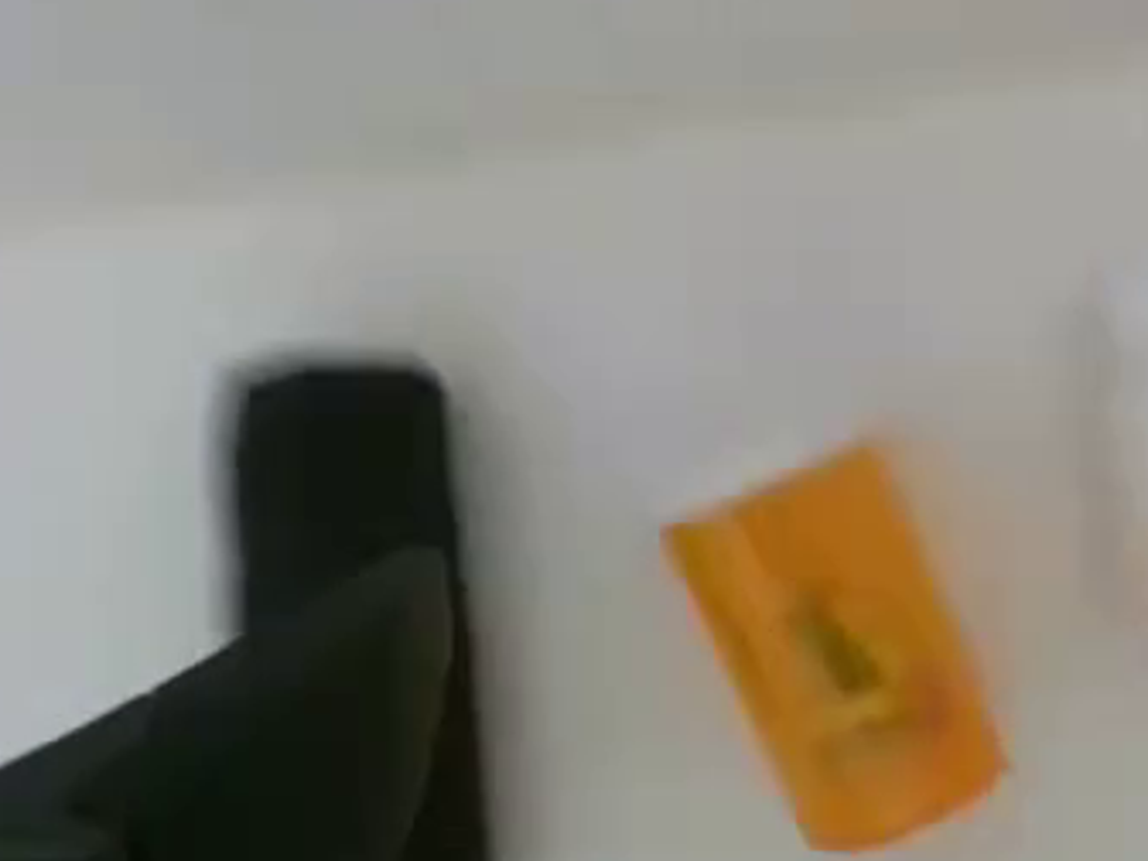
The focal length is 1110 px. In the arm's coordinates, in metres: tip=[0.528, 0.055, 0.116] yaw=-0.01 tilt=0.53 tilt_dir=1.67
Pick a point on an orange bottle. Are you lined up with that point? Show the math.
Orange bottle: at (831, 644)
Where the gripper would land: (788, 577)
Offset right in the picture ≈ 0.007 m
Offset up in the picture ≈ -0.011 m
Picture right, in the arm's axes = (cos(yaw), sin(yaw)) = (cos(-0.01), sin(-0.01)) = (1.000, -0.010)
Picture up, in the arm's axes = (-sin(yaw), cos(yaw)) = (0.010, 1.000)
Move = offset right × picture right + offset up × picture up = 0.007 × (1.000, -0.010) + (-0.011) × (0.010, 1.000) = (0.007, -0.011) m
New position = tip + move = (0.528, 0.055) + (0.007, -0.011) = (0.535, 0.044) m
Length of the move = √(0.007² + (-0.011)²) = 0.013 m
Lined up (within 0.02 m)? 0.013 < 0.02, so yes
